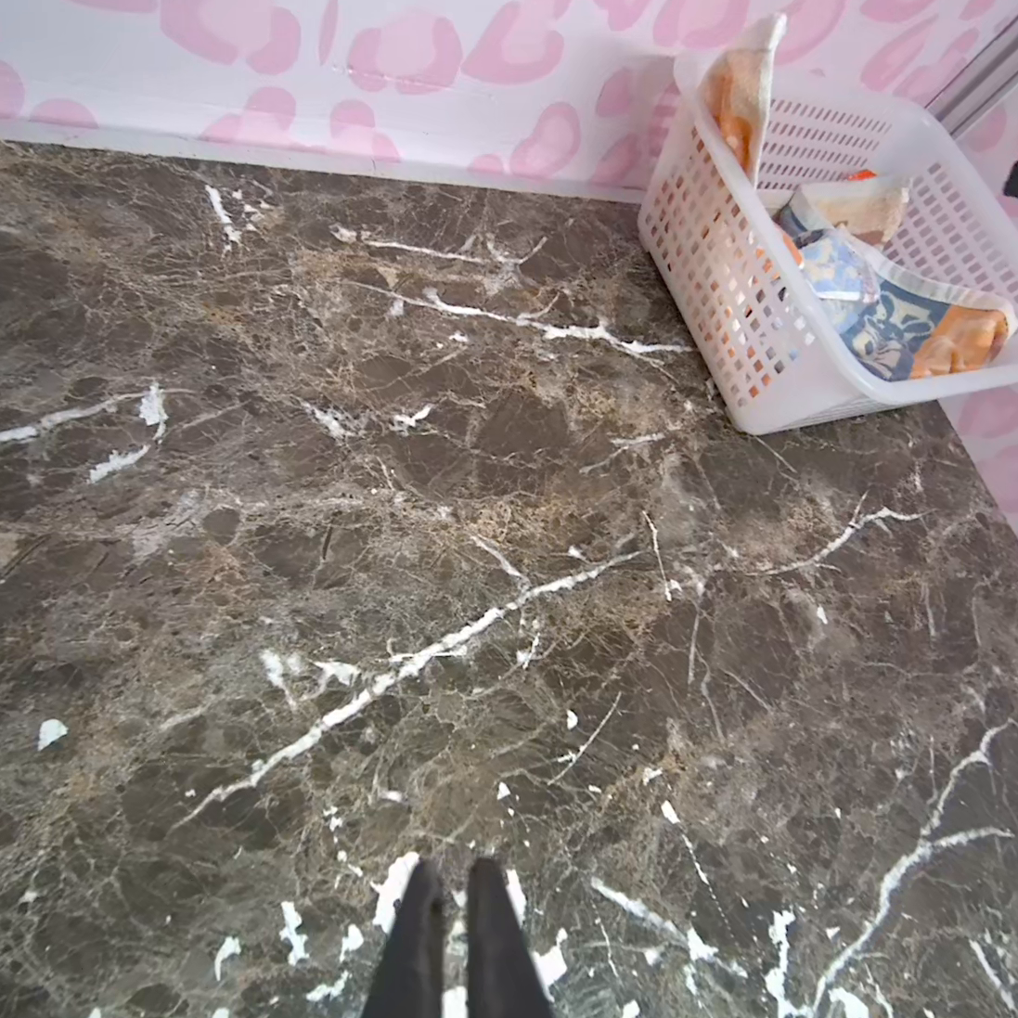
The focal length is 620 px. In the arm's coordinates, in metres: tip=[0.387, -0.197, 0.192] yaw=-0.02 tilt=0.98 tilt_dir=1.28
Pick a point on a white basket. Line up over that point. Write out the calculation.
White basket: at (787, 370)
Going straight down, the gripper lands at: (271, 884)
Gap right in the image ~ 0.277 m
Gap up in the image ~ 0.268 m
Image right, in the arm's axes = (cos(yaw), sin(yaw)) = (cos(-0.02), sin(-0.02)) = (1.000, -0.020)
Image up, in the arm's axes = (-sin(yaw), cos(yaw)) = (0.020, 1.000)
Move = gap right * image right + gap up * image up = 0.277 * (1.000, -0.020) + 0.268 * (0.020, 1.000) = (0.282, 0.262) m
Goal = tip + move = (0.387, -0.197) + (0.282, 0.262) = (0.669, 0.065) m
Distance to move = sqrt(0.282**2 + 0.262**2) = 0.385 m
Lined up before the move (within 0.02 m)? 0.385 >= 0.02, so no
